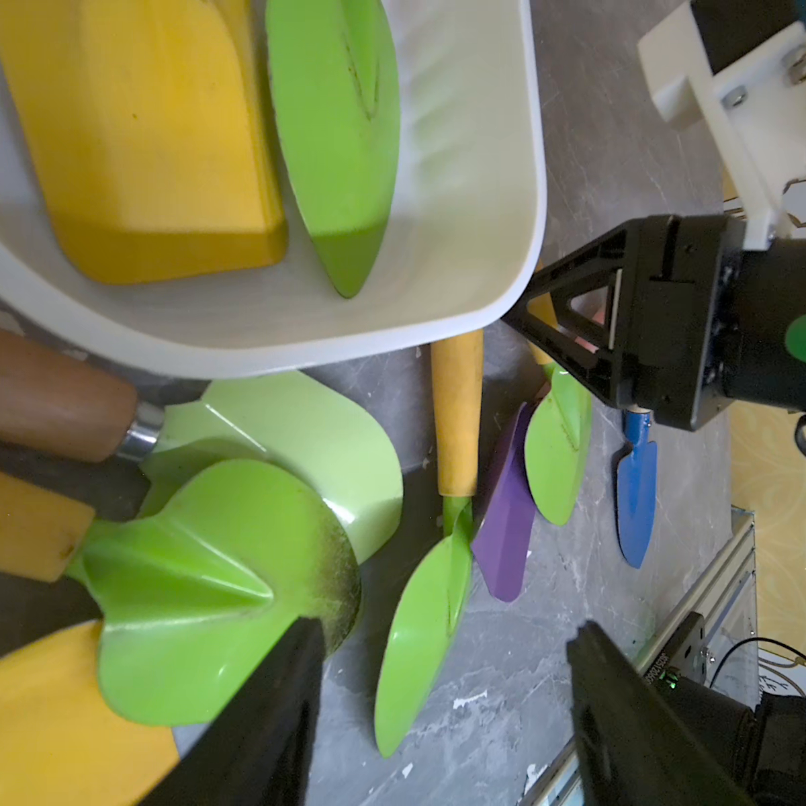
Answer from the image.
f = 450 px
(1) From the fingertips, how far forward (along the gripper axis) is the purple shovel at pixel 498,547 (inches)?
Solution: Roughly 4.3 in
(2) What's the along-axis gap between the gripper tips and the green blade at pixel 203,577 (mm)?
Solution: Roughly 29 mm
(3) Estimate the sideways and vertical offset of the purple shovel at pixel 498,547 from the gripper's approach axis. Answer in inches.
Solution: Right: 1.3 in; down: 3.2 in
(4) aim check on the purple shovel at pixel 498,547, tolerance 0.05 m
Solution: No
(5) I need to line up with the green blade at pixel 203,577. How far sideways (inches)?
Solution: Left: 2.6 in
